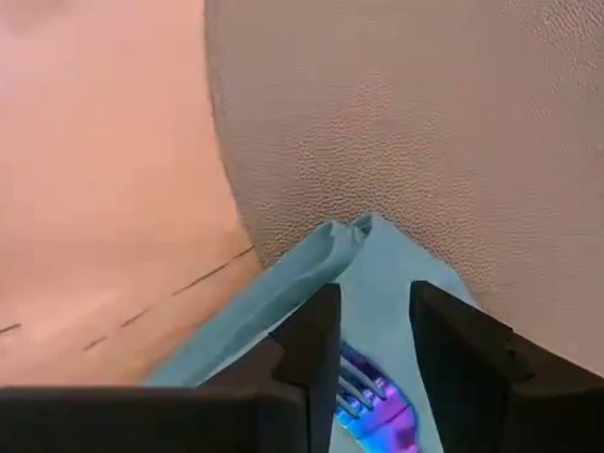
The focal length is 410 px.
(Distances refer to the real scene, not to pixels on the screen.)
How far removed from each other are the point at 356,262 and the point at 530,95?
90 millimetres

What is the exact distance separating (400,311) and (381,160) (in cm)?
5.6

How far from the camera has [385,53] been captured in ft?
0.477

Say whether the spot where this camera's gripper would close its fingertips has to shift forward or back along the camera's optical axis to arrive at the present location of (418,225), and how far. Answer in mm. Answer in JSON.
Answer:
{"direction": "forward", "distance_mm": 45}

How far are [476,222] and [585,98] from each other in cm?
6.1

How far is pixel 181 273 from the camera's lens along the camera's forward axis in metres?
0.161

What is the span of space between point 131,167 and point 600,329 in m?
0.194

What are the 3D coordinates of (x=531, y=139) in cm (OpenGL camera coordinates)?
(8.7, 3.3, -14.6)

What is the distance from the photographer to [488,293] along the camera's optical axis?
154 mm

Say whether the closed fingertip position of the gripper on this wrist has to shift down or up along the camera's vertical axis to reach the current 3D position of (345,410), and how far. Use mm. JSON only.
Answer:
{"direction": "down", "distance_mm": 48}

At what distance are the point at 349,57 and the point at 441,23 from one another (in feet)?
0.116

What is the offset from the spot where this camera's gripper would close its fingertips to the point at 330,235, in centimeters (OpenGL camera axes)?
(-1.0, 1.7, -3.9)

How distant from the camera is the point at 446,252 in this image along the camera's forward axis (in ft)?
0.502

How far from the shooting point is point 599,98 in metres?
0.142

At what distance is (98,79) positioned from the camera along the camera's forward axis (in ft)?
0.504

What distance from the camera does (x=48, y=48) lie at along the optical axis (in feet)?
0.503

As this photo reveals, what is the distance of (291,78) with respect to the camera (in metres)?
0.149

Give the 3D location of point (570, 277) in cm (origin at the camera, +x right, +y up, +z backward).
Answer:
(10.6, -2.0, -15.1)

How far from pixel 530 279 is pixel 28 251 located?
194 millimetres

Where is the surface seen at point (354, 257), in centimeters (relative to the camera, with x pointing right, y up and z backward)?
(1.9, -1.1, -14.5)

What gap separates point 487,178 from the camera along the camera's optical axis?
0.487 ft

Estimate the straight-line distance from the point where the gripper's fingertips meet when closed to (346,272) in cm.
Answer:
3.7
